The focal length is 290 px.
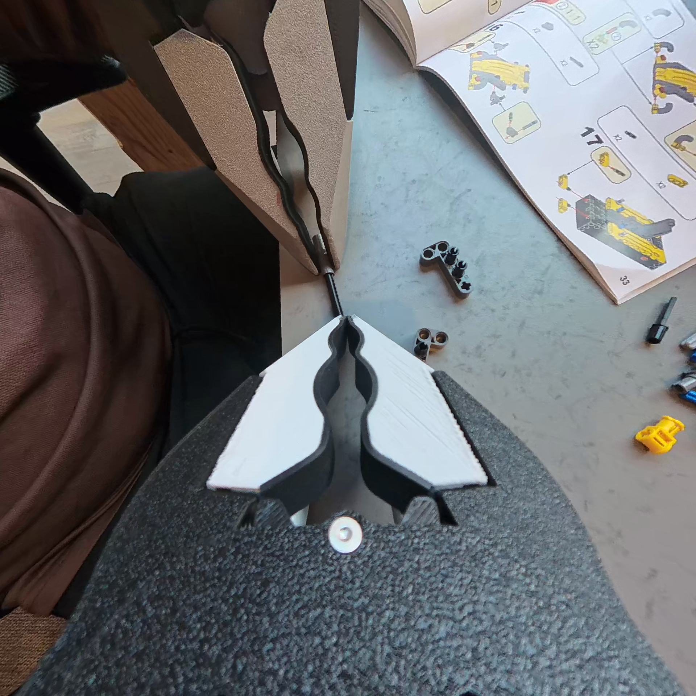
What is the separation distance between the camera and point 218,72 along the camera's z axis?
0.11 m

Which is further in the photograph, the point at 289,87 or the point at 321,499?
the point at 321,499

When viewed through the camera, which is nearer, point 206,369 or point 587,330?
point 587,330

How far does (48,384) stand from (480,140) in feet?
0.99

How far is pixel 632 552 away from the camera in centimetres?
11.8

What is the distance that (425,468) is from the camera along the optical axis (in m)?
0.07

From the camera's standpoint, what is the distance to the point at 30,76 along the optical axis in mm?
259

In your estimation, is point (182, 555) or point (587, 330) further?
point (587, 330)

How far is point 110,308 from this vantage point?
226mm

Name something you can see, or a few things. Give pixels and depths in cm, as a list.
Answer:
- sleeve [320,250]: 15.7 cm
- axle [335,295]: 15.5 cm

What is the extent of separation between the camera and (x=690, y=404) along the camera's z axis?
0.13 m

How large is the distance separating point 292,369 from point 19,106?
40.9cm

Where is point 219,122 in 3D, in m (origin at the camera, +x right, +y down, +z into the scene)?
(-0.052, -0.091, 0.118)

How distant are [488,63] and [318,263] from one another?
149mm

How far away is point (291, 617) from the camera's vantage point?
4.2 cm

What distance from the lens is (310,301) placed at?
16.1cm

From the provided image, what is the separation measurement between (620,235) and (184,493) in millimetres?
206

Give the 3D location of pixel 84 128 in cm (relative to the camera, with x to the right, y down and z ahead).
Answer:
(-107.0, -89.1, 118.5)
